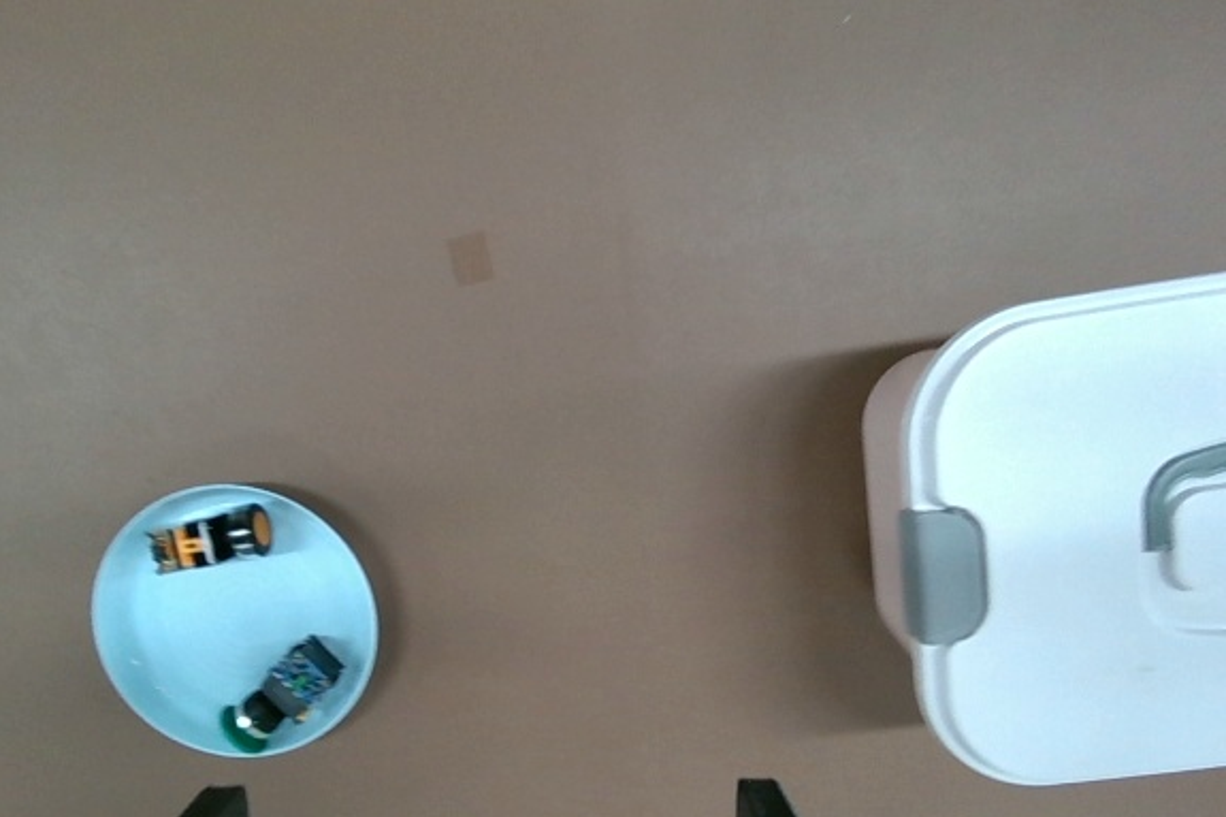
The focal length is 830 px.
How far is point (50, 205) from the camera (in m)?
0.509
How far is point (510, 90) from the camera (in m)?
0.492
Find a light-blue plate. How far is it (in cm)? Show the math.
Pixel: (190, 641)
Endpoints: (92, 621), (376, 621)
Size in the image = 376 - 92 = 284 px
Actual size ~ 18.6 cm
Distance = focal length * actual size / size in the image = 830 * 18.6 / 284 = 54.4 cm
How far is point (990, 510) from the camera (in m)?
0.378
